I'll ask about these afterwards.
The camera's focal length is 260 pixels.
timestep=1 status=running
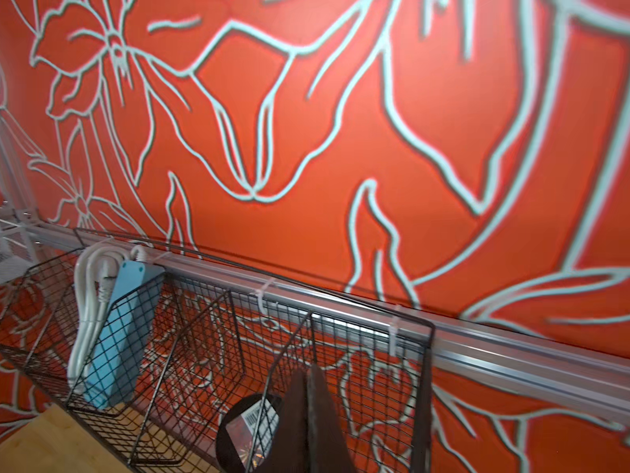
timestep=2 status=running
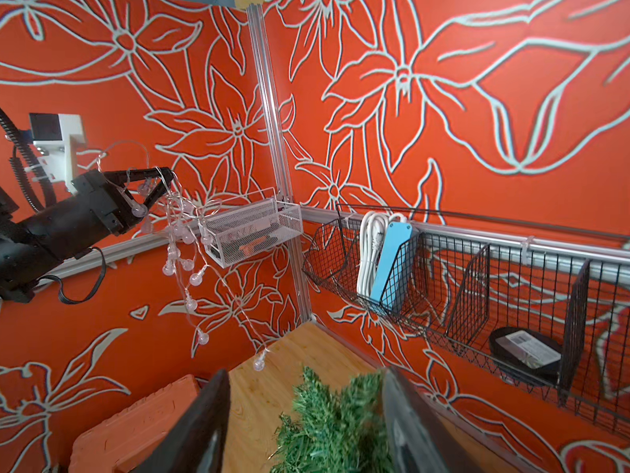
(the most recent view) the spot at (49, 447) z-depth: 60.3cm.
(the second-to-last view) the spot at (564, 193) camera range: 18.3cm.
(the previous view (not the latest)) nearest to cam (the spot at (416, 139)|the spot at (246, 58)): The spot at (416, 139).
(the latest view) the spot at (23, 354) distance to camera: 55.2cm.
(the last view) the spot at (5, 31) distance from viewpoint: 46.0cm.
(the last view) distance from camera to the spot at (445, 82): 42.6cm.
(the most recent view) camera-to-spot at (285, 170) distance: 84.8cm.
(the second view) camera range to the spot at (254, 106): 78.2cm.
